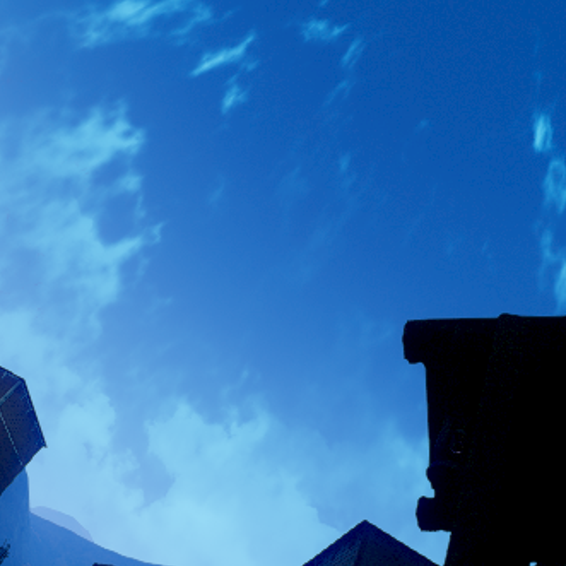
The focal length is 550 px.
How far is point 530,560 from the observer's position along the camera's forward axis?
14.3ft

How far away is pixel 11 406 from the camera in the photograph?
32.3 metres

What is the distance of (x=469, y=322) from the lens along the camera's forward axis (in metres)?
3.40

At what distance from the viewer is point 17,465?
3578cm

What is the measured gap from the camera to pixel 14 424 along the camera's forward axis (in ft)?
110

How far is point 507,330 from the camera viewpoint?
305cm

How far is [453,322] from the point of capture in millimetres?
3423
